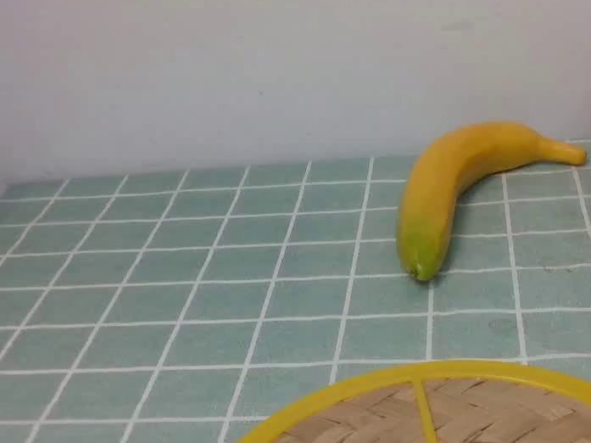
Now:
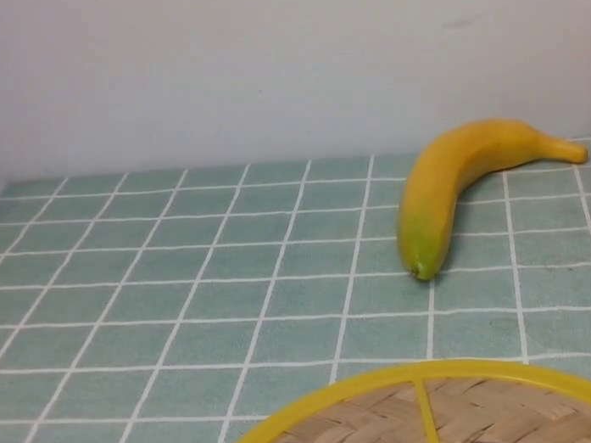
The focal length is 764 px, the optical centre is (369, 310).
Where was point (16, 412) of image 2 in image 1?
[17, 412]
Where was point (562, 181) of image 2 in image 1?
[561, 182]
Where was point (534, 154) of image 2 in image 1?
[533, 155]
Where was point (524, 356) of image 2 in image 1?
[523, 357]
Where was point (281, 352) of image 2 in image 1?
[280, 353]
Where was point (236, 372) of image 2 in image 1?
[236, 372]
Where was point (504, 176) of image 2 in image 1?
[503, 178]
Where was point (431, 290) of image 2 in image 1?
[430, 291]
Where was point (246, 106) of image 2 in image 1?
[246, 108]
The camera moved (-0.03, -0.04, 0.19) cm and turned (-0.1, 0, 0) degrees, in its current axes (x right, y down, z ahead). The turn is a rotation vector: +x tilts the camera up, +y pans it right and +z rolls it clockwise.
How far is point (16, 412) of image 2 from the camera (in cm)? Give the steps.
In image 1: (17, 412)
Lens distortion: small
Corrected for the turn = (17, 412) rotated by (0.1, 0, 0) degrees = (17, 411)
Shift in x = 17 − 16 = 1 px, too small to triangulate
Estimated depth ≈ 35.4 cm
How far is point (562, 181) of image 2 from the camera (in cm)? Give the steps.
In image 1: (561, 182)
Lens distortion: small
Corrected for the turn = (561, 182) rotated by (0.1, 0, 0) degrees = (561, 181)
Shift in x = 561 − 562 = -1 px, too small to triangulate
Estimated depth ≈ 48.3 cm
